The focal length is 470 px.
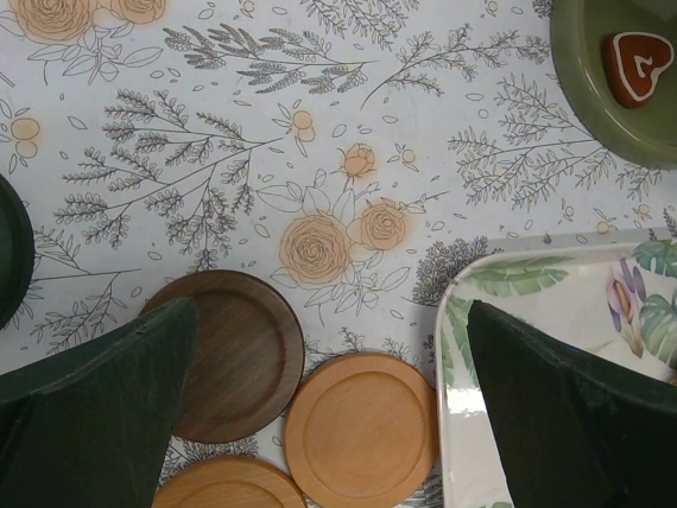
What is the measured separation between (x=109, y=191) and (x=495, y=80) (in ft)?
0.75

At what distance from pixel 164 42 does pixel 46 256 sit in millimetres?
126

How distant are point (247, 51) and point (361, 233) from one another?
0.382 ft

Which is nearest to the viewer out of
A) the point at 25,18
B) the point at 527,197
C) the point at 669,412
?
the point at 669,412

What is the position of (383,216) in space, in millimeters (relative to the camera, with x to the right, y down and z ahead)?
(25, -21, 265)

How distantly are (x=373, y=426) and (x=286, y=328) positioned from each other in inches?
2.89

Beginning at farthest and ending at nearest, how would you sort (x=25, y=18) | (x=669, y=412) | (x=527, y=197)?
(x=527, y=197)
(x=25, y=18)
(x=669, y=412)

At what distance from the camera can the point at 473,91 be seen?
0.912ft

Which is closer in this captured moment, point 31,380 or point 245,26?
point 31,380

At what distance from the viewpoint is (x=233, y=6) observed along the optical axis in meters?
0.25

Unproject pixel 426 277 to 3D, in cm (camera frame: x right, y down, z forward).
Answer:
(5.1, 1.3, 27.0)

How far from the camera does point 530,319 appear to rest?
0.28 m

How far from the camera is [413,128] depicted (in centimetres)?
27.0

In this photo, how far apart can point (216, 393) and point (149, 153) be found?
0.13 meters

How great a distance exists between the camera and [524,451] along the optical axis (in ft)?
0.35

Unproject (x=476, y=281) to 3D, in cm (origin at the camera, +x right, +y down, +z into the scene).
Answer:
(8.1, 1.6, 27.3)

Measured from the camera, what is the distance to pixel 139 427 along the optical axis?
108 mm

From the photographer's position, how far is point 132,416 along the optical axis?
104 mm

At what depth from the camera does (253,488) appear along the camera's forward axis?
0.24 meters

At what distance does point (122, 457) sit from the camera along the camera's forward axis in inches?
3.93

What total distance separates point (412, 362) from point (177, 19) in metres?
0.23

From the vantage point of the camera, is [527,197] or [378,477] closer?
[378,477]

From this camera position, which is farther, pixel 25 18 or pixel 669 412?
pixel 25 18
